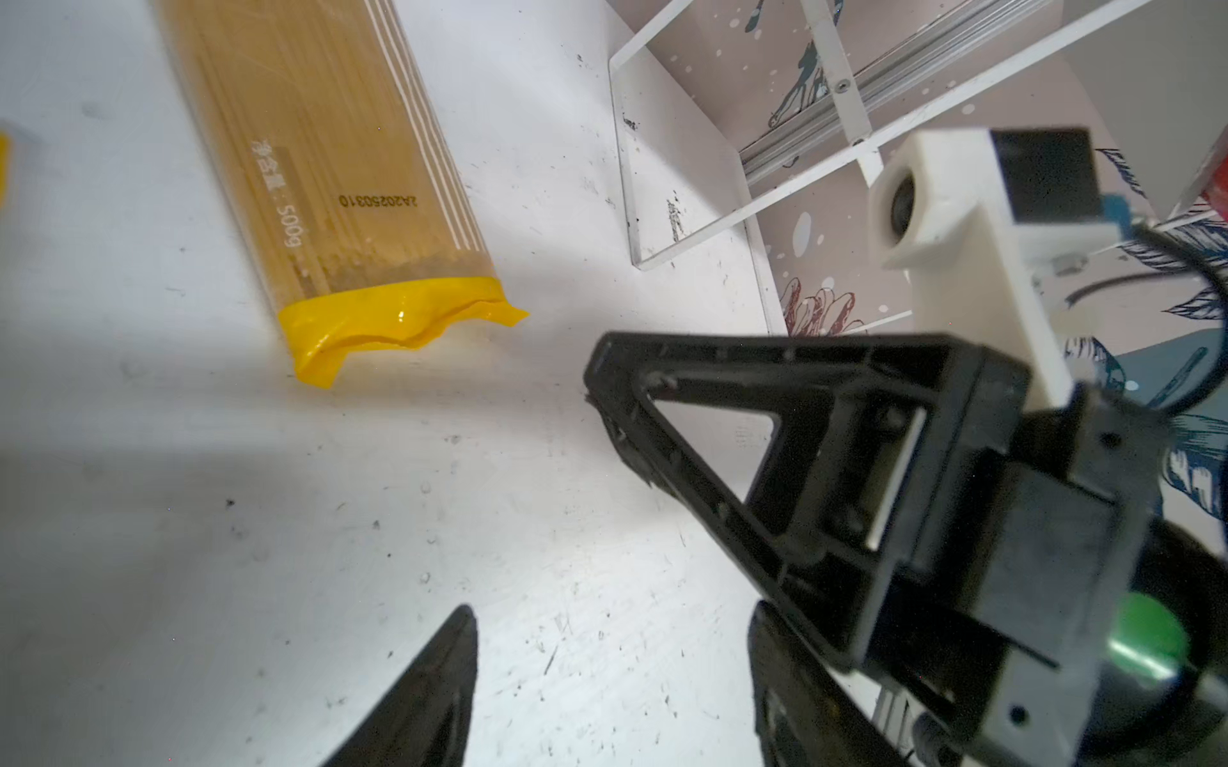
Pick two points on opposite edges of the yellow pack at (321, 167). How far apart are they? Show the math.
Physical span ≈ 8.1 cm
Edges: (231, 203), (436, 122)
Span in the image = √((436 − 231)² + (203 − 122)²) = 220 px
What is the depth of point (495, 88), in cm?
25.8
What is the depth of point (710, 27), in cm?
52.5
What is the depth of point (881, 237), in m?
0.145
